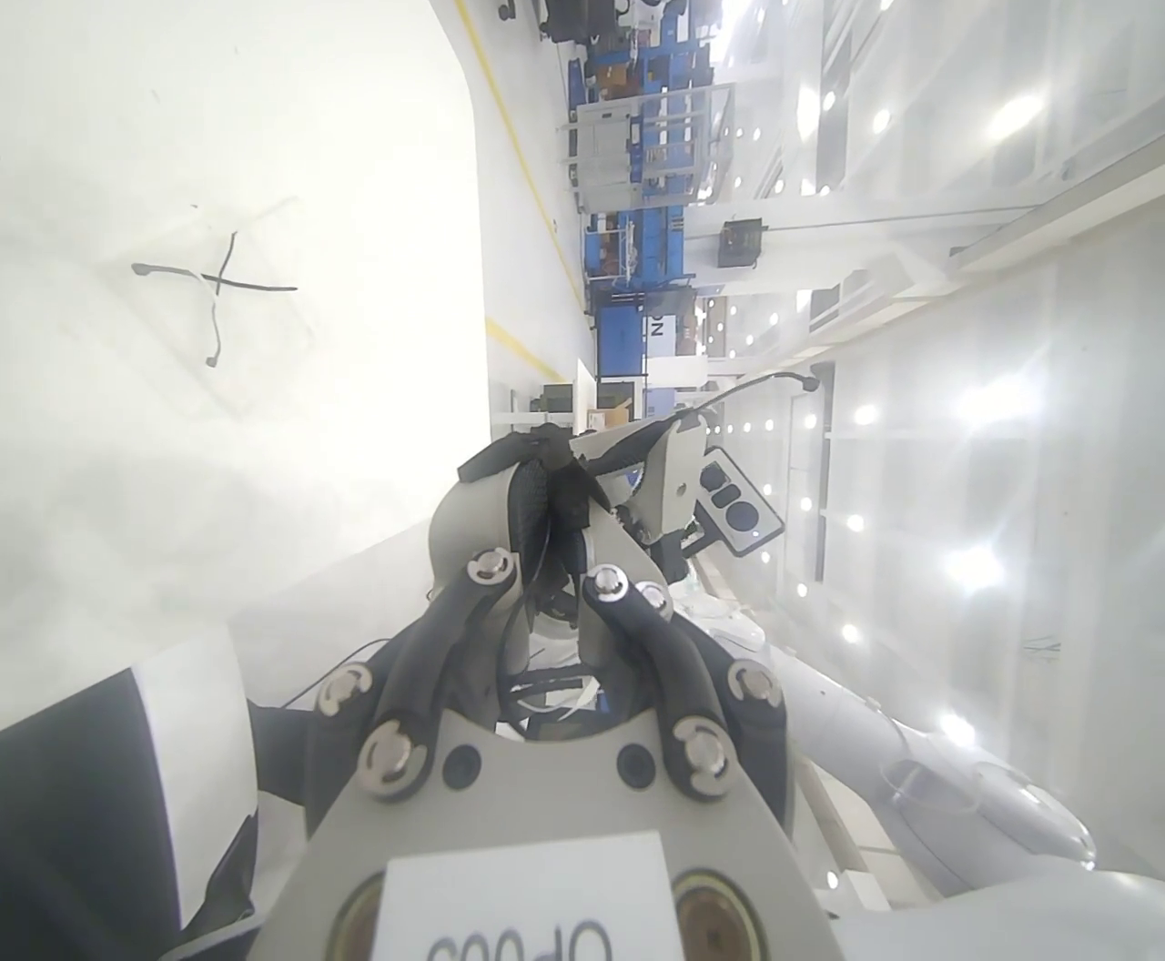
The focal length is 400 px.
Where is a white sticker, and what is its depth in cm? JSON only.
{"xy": [588, 899], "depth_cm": 4.7}
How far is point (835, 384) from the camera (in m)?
5.494
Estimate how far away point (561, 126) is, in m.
4.214
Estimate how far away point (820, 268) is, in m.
4.982
